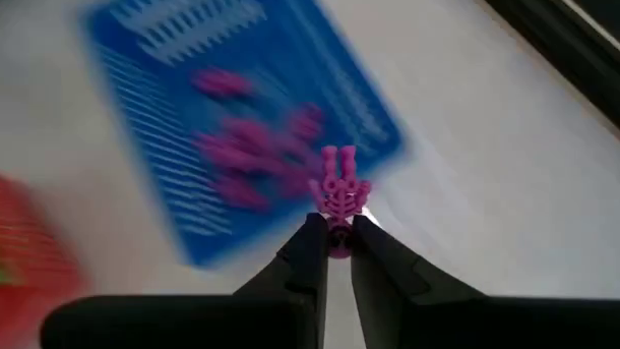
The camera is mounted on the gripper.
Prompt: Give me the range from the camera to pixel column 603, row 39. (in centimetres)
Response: Approximately 22.1 cm

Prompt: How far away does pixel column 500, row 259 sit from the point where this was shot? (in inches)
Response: Approximately 8.0 in

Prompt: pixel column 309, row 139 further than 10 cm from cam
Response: Yes

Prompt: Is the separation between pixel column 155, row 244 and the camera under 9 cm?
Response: No

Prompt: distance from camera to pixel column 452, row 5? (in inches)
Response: Approximately 9.4 in

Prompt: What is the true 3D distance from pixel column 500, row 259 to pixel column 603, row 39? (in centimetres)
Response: Approximately 16.5 cm

